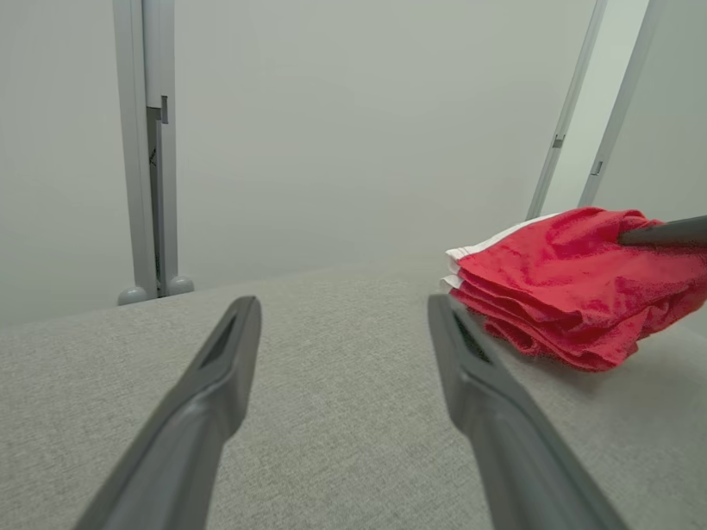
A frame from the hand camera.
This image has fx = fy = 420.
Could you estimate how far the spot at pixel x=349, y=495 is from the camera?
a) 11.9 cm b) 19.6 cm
b
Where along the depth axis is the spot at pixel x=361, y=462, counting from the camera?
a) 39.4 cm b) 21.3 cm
b
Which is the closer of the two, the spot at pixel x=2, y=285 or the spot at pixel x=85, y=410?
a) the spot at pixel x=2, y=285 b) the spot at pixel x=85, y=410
b
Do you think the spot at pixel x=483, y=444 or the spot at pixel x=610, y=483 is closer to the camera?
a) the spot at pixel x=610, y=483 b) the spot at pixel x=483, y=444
b
